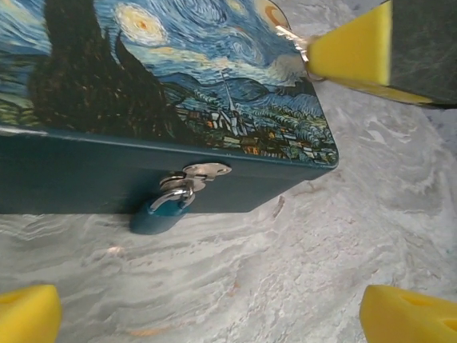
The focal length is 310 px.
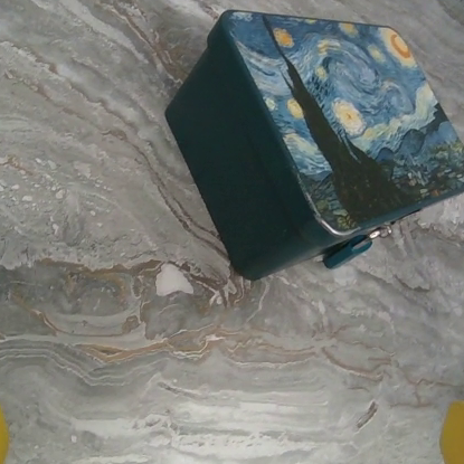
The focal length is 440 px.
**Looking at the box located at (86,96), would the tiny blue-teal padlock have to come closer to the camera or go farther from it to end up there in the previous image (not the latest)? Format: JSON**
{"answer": "closer"}

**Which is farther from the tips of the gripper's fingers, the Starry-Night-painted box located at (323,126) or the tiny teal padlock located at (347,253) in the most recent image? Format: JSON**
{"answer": "tiny teal padlock"}

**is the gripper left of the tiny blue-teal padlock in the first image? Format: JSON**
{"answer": false}

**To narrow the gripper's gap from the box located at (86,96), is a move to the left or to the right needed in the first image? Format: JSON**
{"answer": "left"}

